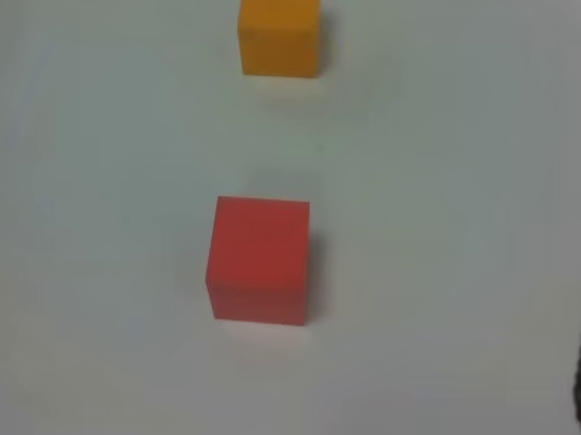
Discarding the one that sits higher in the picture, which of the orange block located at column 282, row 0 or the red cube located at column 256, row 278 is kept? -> the red cube
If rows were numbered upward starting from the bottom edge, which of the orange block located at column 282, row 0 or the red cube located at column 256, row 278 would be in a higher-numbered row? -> the orange block
